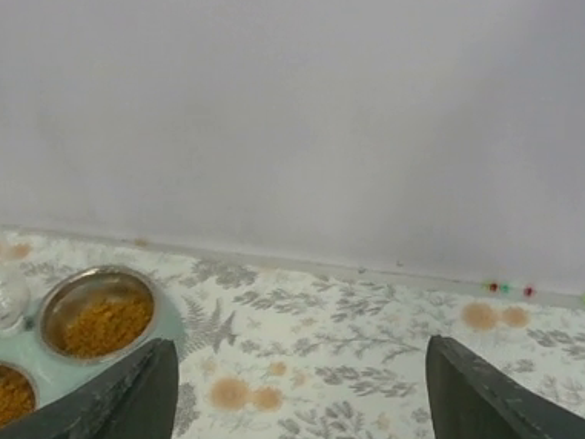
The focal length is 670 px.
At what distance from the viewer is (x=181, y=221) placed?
831 millimetres

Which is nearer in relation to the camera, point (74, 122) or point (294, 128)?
point (294, 128)

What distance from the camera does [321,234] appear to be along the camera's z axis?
0.796m

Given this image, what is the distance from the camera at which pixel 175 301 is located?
0.777m

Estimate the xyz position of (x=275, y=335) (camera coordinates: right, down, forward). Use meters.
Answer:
(-0.019, 0.130, 0.738)

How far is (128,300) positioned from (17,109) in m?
0.246

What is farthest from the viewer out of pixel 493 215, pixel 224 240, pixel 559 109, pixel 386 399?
pixel 224 240

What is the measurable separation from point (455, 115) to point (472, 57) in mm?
63

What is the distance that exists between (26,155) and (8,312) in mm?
208

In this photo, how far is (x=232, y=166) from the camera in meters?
0.751

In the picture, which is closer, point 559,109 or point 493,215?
point 559,109

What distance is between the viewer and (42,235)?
0.869 m

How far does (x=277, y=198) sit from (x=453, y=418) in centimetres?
65.4

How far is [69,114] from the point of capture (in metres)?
0.746

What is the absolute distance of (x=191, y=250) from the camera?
84.0 cm

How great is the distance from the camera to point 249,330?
2.441 ft

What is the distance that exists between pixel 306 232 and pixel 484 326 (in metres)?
0.234

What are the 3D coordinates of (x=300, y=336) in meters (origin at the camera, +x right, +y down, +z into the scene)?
(0.009, 0.132, 0.734)

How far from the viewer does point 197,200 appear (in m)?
0.799

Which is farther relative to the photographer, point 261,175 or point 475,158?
point 261,175

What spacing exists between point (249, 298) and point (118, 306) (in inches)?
5.85

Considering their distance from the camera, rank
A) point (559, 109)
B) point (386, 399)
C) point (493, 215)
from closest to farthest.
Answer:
point (559, 109) → point (386, 399) → point (493, 215)

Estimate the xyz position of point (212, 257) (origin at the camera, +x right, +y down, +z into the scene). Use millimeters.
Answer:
(-99, 48, 829)
